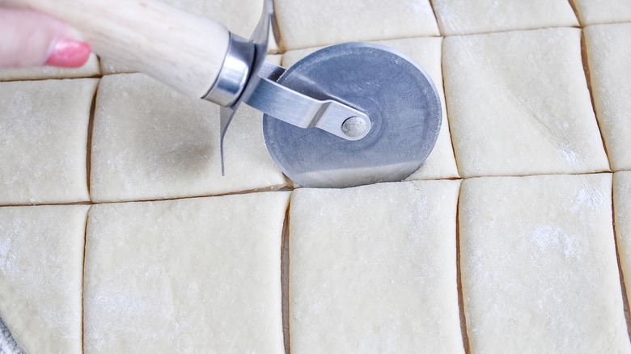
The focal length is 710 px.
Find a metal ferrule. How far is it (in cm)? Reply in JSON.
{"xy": [232, 73], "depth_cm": 22.2}
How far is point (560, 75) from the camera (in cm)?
29.9
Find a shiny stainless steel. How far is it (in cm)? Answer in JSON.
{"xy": [368, 94], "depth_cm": 25.8}
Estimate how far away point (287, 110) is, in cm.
23.8
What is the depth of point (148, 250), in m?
0.290
